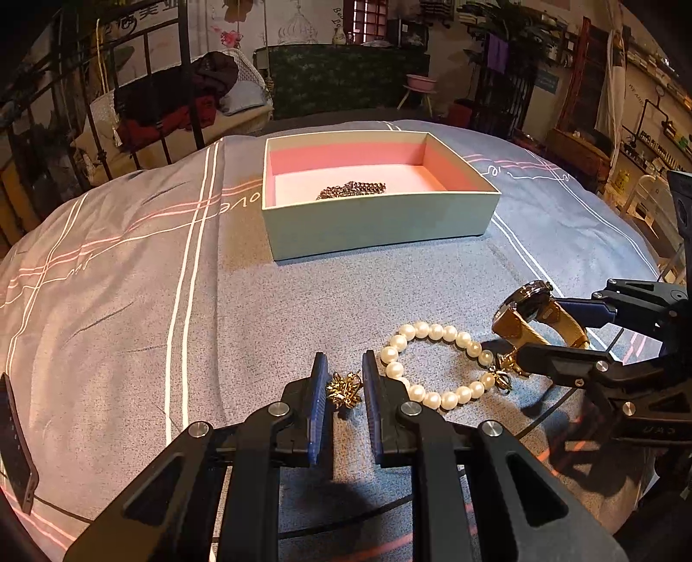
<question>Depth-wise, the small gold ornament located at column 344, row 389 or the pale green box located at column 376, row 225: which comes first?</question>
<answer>The small gold ornament</answer>
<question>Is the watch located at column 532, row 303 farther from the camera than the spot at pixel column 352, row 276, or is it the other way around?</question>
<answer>The spot at pixel column 352, row 276</answer>
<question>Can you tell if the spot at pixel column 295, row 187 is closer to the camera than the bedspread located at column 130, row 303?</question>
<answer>Nope</answer>
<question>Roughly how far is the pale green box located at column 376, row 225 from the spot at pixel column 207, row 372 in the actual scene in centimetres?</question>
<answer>15.9 centimeters</answer>
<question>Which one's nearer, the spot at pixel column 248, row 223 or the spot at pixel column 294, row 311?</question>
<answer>The spot at pixel column 294, row 311</answer>
